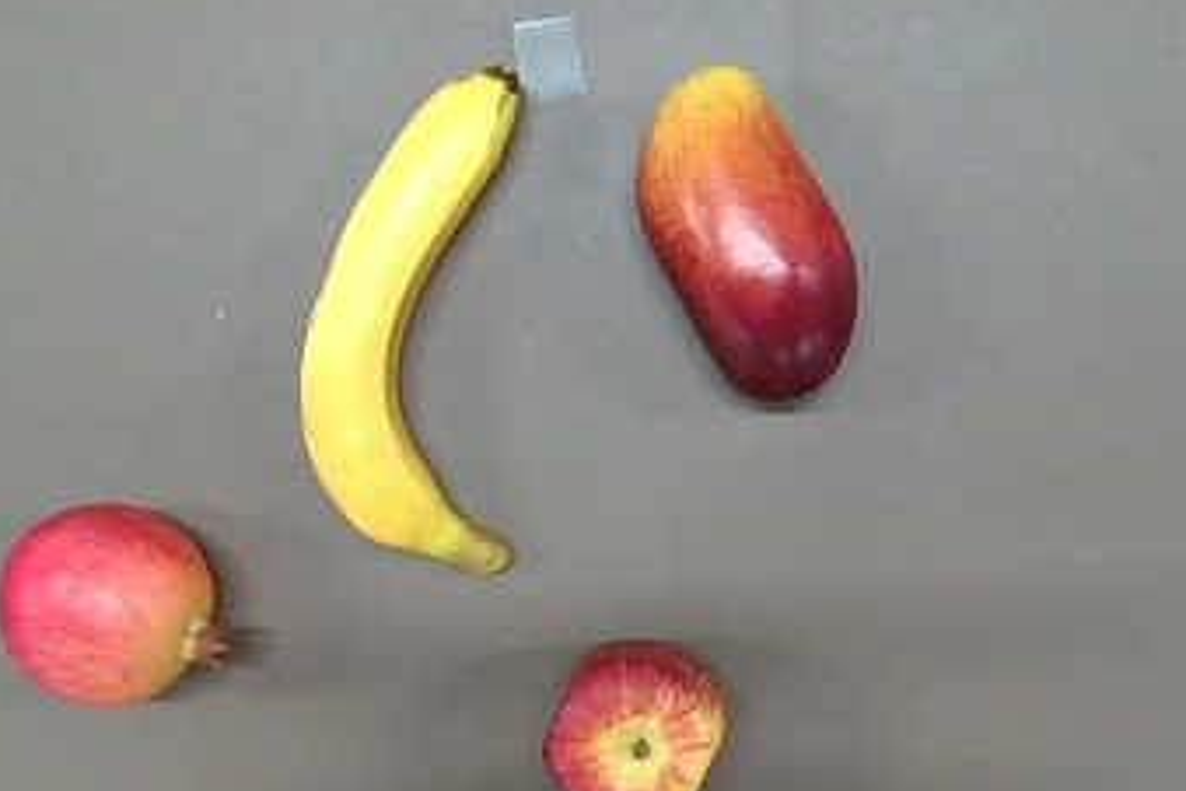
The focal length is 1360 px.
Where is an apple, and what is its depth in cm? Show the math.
Position in the image: (641, 719)
Endpoints: (564, 695), (708, 767)
Size in the image = √((708 - 564)² + (767 - 695)²) = 161 px
Physical size ≈ 5.9 cm
Depth = focal length · physical size / size in the image = 1360 · 5.9 / 161 = 49.8 cm
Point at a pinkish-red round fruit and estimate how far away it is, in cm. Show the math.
Position in the image: (103, 603)
Endpoints: (86, 505), (125, 701)
Size in the image = √((125 - 86)² + (701 - 505)²) = 200 px
Physical size ≈ 7.4 cm
Depth = focal length · physical size / size in the image = 1360 · 7.4 / 200 = 50.3 cm
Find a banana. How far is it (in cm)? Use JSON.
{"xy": [439, 166], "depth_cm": 49.2}
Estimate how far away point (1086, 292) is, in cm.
52.2
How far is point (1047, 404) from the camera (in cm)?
53.0
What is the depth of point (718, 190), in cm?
46.9
